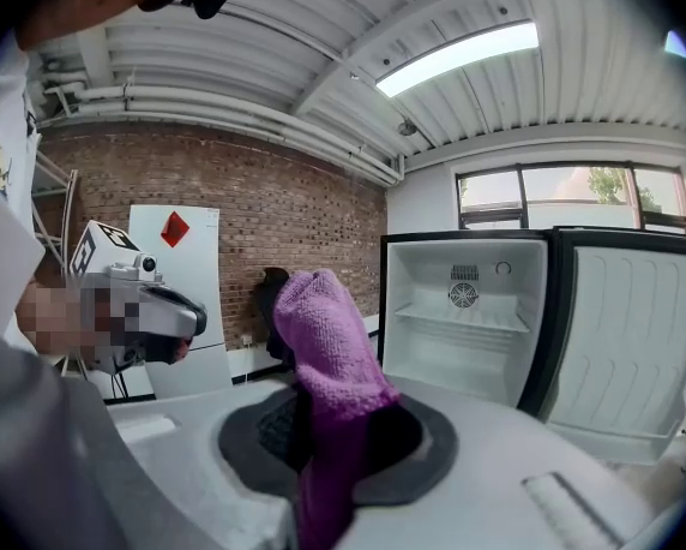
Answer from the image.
How far does the spot at pixel <467, 149> lie from the point of view of this shot?
(1) 4.33 metres
(2) 1.17 metres
(3) 2.80 metres
(4) 1.81 metres
4
How far is the spot at pixel <462, 174> from me, looking through this camera?
(1) 2.20 metres
(2) 1.07 metres
(3) 0.52 metres
1
Order the spot at pixel <217, 294> and the spot at pixel <465, 387> by distance to the camera: which is closest?
(1) the spot at pixel <217, 294>
(2) the spot at pixel <465, 387>
2
How far is the spot at pixel <465, 387> located from the spot at pixel <404, 274>?
(1) 0.21 metres
(2) 0.38 metres
(3) 0.70 metres
2
The spot at pixel <323, 174> nearer to the lens than the spot at pixel <384, 175>?
(1) No
(2) Yes
2
Check: the spot at pixel <404, 274> nearer than 1 metre to camera?
(1) No
(2) Yes
2
Next, the distance between the spot at pixel <462, 174> and the spot at pixel <217, 294>.
(1) 6.86 metres
(2) 3.19 metres
2
